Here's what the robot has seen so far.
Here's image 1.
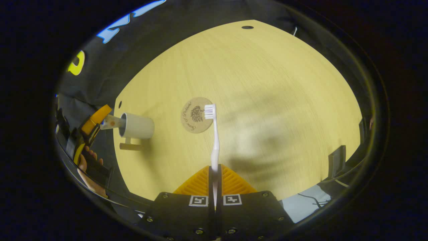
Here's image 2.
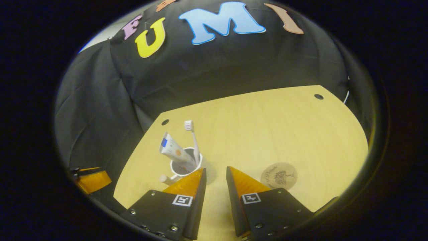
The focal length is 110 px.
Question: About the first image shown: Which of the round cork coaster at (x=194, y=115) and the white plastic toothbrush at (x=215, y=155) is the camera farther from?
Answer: Between the round cork coaster at (x=194, y=115) and the white plastic toothbrush at (x=215, y=155), the object deeper in the scene is the round cork coaster.

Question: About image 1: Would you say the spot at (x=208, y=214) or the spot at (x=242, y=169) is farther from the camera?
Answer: Between the spot at (x=208, y=214) and the spot at (x=242, y=169), the object deeper in the scene is the spot at (x=242, y=169).

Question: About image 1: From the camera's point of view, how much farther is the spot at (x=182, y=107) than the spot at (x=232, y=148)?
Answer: The extra depth of the spot at (x=182, y=107) over the spot at (x=232, y=148) is 0.065 m.

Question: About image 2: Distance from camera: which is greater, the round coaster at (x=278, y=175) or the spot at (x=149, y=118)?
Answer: Of the round coaster at (x=278, y=175) and the spot at (x=149, y=118), the more remote from the camera is the spot at (x=149, y=118).

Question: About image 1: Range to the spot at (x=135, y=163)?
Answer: The camera sees the spot at (x=135, y=163) at a depth of 0.361 m.

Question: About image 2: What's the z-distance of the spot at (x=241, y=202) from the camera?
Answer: The distance between the lens and the spot at (x=241, y=202) is 0.066 m.

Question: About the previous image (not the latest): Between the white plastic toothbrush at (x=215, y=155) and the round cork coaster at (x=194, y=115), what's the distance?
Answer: The round cork coaster at (x=194, y=115) lies at a distance from the white plastic toothbrush at (x=215, y=155) of about 0.157 m.

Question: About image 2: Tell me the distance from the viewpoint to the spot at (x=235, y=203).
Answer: The spot at (x=235, y=203) sits 0.074 m from the camera.

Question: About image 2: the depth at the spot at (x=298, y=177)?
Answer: The spot at (x=298, y=177) lies at roughly 0.153 m from the camera.

